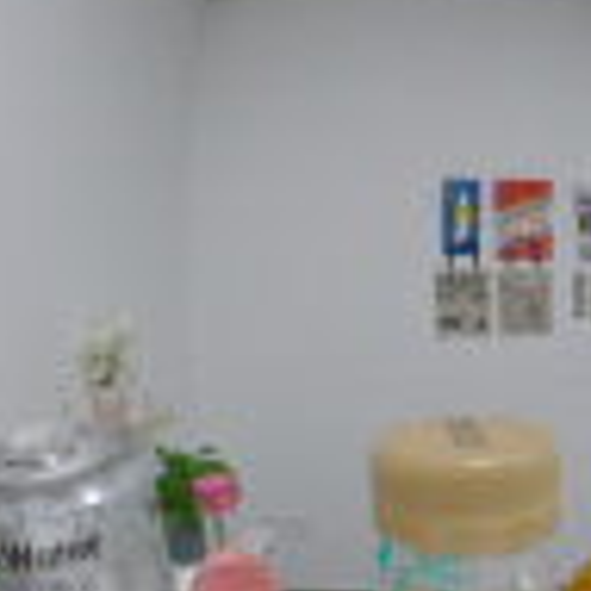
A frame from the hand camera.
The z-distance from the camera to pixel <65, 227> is 1.33m.
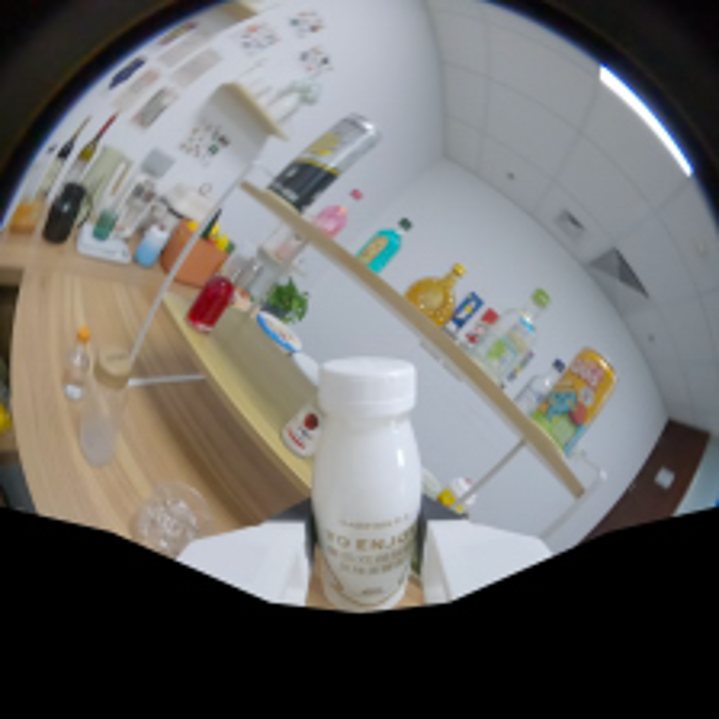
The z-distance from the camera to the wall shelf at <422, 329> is 0.20m.
